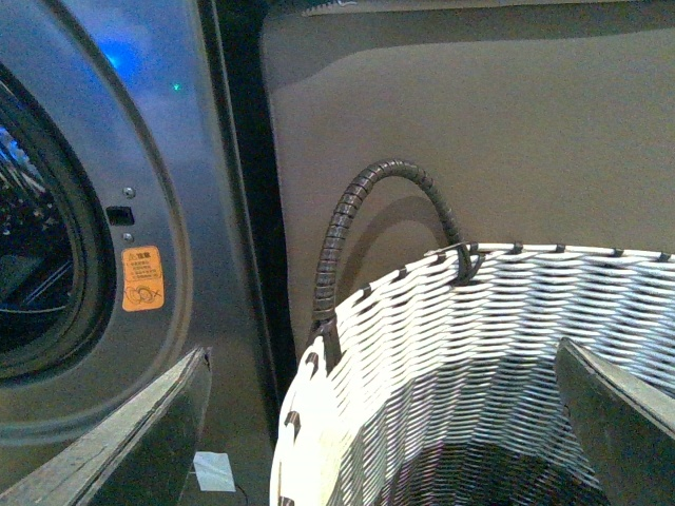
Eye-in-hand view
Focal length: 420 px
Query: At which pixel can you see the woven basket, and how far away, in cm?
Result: <422, 316>, 33 cm
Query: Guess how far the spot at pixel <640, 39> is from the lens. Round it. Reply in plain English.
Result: It's roughly 25 cm from the lens.
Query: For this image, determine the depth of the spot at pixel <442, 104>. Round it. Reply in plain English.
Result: The depth is 28 cm.
